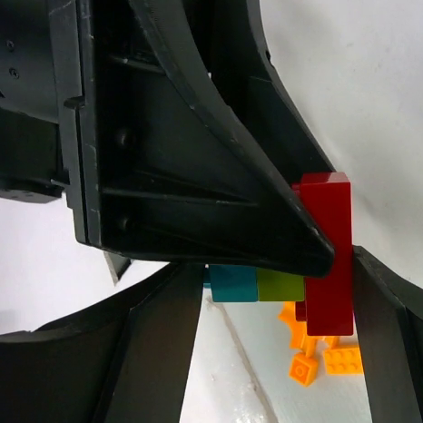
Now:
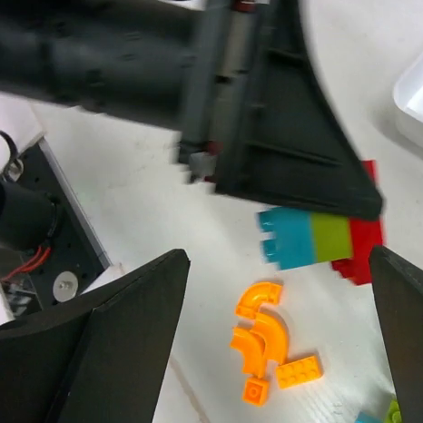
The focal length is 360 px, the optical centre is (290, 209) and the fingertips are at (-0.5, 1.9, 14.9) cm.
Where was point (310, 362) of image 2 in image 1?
[360, 354]
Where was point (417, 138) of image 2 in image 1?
out of view
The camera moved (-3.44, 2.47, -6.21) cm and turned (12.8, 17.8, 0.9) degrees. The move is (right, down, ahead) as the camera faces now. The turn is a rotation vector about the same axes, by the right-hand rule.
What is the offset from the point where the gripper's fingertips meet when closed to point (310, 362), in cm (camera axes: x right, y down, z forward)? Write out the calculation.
Match in image 1: (360, 354)
Lens distortion: small
With the camera's turn undone = (360, 354) rotated by (-12.8, -17.8, -0.9) degrees = (251, 456)
Disparity in y = 456 - 362 = 94 px
Pixels from centre = 456 - 209 = 247 px
Depth = (focal length × move down - pixels from centre × move ahead) / disparity = (360 × 2.47 - 247 × (-6.21)) / 94 = (889.2 - (-1533.87)) / 94 = 2423.07 / 94 = 25.8 cm
Right of the camera = (x - centre x) × depth / focal length = (310 - 290) × 25.8 / 360 = 1.4 cm
Down from the camera = (y - centre y) × depth / focal length = (362 - 209) × 25.8 / 360 = 11.0 cm
From the fingertips = (right, down, depth) - fingertips = (1.4, 11.0, 25.8) - (-0.5, 1.9, 14.9) = (1.9, 9.1, 10.9) cm
Would the fingertips close on that exact spot? no
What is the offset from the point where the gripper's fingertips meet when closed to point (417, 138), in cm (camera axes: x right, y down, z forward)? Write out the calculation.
Match in image 1: out of view, so can't triangulate
Estimated depth ≈ 27.6 cm
Right of the camera = (x - centre x) × depth / focal length = (417 - 290) × 27.6 / 360 = 9.7 cm
Down from the camera = (y - centre y) × depth / focal length = (138 - 209) × 27.6 / 360 = -5.4 cm
From the fingertips = (right, down, depth) - fingertips = (9.7, -5.4, 27.6) - (-0.5, 1.9, 14.9) = (10.2, -7.3, 12.7) cm
Would the fingertips close on that exact spot? no
